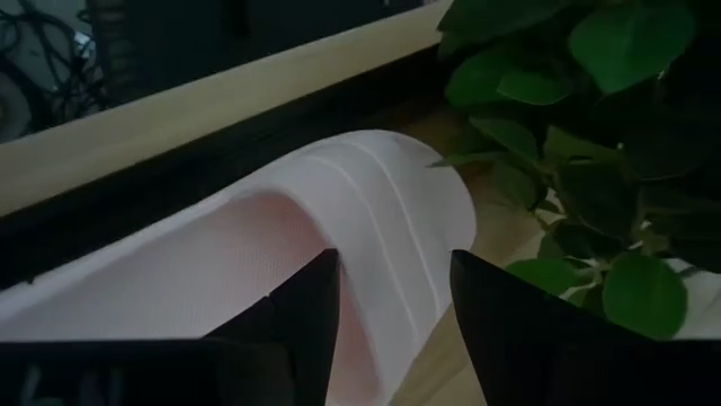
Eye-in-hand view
Input: On which side of the plant at <575, 86>, left or right as the camera sees it, should a brace go so it doesn't tip when the gripper pulls it sideways?
[A] left
[B] right
Output: A
Input: Which way does the pink slide at <352, 195> slide in the picture if it's pulled toward the plant at <575, 86>, right or left?
[A] left
[B] right
Output: B
Input: Cropping away the lower part of the picture bit by bit, which of the plant at <575, 86> or the pink slide at <352, 195> is the last to remain?
[A] the pink slide
[B] the plant
Output: B
